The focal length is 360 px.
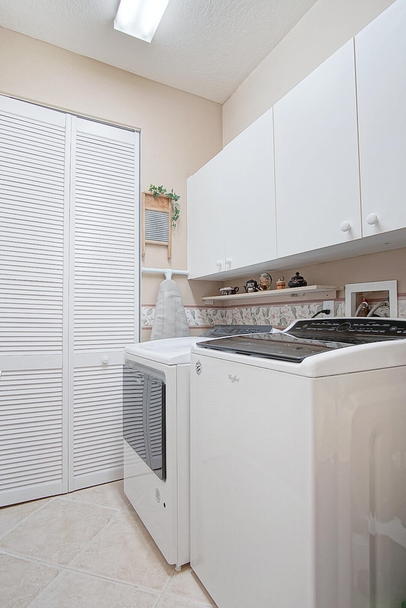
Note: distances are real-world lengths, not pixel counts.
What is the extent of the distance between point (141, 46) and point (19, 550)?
2.91 metres

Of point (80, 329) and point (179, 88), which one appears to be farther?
point (179, 88)

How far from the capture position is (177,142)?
8.97ft

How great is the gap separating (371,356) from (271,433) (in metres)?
0.36

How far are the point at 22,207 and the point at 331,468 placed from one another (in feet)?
7.02

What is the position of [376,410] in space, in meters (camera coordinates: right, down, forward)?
(0.50, 0.30, 1.02)

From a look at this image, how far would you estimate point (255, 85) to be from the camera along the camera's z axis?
98.7 inches

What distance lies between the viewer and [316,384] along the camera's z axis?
909 mm

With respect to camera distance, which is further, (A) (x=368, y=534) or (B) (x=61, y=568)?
(B) (x=61, y=568)

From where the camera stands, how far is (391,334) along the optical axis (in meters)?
1.29

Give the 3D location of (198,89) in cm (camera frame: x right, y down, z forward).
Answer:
(-4, -164, 274)

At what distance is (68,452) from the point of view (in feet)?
7.34

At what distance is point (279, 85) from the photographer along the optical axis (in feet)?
7.46

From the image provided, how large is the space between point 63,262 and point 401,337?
6.31 feet

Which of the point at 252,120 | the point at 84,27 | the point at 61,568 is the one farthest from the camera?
the point at 252,120

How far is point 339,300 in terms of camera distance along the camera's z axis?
1.81 m

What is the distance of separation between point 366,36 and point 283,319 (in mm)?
1404

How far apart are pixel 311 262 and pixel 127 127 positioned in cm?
165

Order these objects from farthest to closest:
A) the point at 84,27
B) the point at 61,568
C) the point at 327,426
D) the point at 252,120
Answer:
the point at 252,120
the point at 84,27
the point at 61,568
the point at 327,426

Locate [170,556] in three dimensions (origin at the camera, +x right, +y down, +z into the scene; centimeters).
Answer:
(-13, 105, 150)

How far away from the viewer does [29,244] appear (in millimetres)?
2176

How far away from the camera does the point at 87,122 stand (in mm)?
2385

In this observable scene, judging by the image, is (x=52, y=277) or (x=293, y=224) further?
(x=52, y=277)
